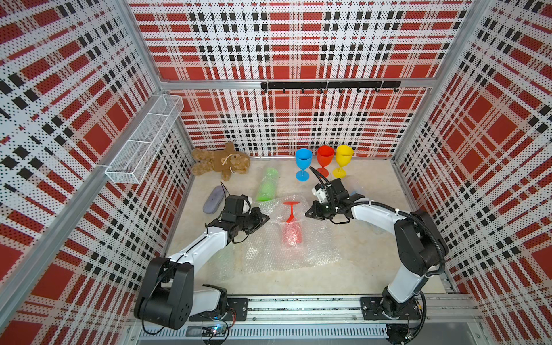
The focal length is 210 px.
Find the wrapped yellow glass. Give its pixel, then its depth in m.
(343, 159), 1.053 m
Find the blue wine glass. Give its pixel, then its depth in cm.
(302, 175), 114.6 cm
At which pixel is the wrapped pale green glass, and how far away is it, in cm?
(224, 259), 78.7 cm
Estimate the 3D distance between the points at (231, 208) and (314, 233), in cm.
39.9
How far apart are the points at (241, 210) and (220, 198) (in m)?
0.349
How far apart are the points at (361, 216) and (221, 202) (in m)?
0.680
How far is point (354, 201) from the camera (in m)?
0.667
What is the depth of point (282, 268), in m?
0.828
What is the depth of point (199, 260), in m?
0.498
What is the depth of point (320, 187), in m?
0.871
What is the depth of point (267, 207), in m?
0.889
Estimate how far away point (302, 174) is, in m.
1.143
